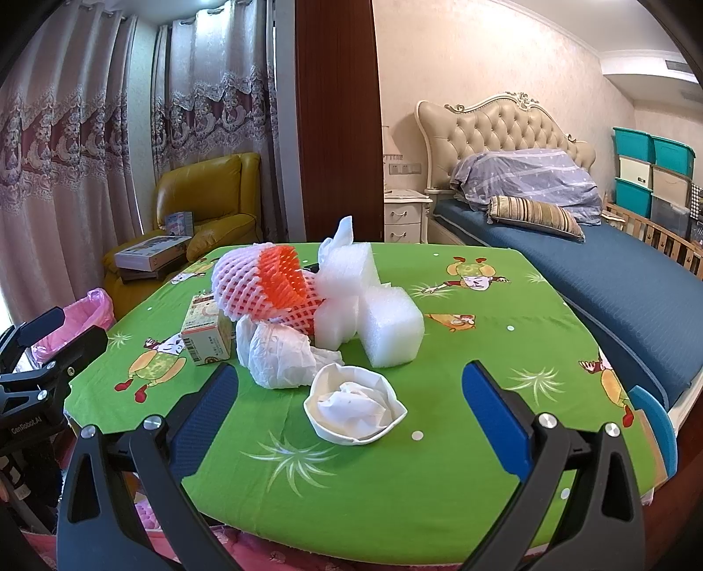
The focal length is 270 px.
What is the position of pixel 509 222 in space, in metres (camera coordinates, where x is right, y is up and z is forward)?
(0.807, 0.337, 1.188)

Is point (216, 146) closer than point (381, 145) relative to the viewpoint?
No

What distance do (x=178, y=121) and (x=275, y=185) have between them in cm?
101.9

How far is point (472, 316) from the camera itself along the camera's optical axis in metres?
0.348

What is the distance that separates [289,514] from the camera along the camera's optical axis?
0.477 ft

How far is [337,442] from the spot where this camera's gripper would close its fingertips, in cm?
10.8

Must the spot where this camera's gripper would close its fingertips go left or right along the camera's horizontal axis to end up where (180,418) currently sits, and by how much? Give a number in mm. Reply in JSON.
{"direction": "left", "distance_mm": 56}

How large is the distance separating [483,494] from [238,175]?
182.5cm

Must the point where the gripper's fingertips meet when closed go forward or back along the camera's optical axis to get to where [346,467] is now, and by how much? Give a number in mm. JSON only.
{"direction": "forward", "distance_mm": 54}

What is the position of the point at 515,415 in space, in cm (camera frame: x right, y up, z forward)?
(5.3, -4.1, 6.9)

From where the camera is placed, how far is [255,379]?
0.843 feet

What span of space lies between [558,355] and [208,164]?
194.3cm

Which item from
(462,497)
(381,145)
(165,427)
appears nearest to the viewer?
(165,427)

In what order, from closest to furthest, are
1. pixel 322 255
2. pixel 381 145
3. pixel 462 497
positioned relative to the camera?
pixel 462 497
pixel 322 255
pixel 381 145

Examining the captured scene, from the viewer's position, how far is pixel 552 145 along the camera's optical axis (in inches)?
65.62

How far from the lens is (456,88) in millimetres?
1600

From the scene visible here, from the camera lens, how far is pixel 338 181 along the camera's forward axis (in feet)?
2.763

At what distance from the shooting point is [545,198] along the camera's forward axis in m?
1.377

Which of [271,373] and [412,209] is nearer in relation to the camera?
[271,373]

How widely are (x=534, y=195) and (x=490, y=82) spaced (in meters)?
1.139

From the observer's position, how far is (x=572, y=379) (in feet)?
0.724

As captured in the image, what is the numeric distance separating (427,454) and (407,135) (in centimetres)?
206.9

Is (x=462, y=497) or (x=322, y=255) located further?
(x=322, y=255)

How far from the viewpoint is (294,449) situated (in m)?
0.199

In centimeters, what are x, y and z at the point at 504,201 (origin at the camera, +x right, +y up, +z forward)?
(81.3, 46.2, 122.1)

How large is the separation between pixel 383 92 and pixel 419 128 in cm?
39.1

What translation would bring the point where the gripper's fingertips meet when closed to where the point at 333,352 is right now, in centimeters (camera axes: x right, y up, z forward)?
(-1.9, -2.9, 14.5)
